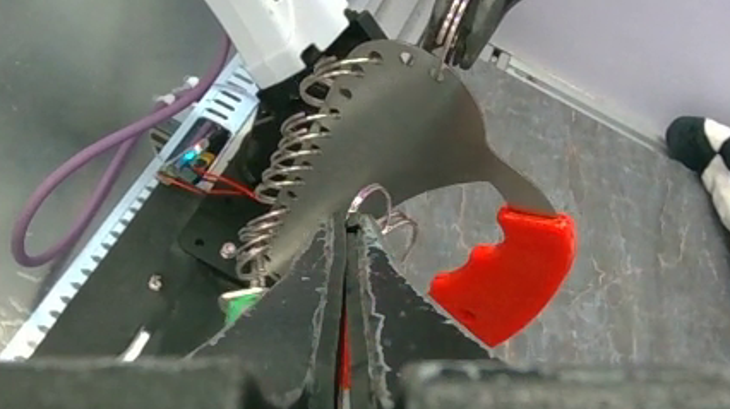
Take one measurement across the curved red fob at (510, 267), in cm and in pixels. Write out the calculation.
Real size ≈ 2.3 cm
Edges: (487, 245), (548, 302)
Size in pixels = √((548 − 487)² + (302 − 245)²) = 83 px
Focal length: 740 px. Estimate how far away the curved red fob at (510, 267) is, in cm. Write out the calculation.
Depth = focal length × real size / size in pixels = 740 × 2.3 / 83 = 20.5 cm
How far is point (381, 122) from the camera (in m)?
0.198
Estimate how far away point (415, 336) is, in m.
0.086
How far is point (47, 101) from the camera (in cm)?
53.7
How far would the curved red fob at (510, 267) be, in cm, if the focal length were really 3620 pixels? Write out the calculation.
Depth = focal length × real size / size in pixels = 3620 × 2.3 / 83 = 100.3 cm
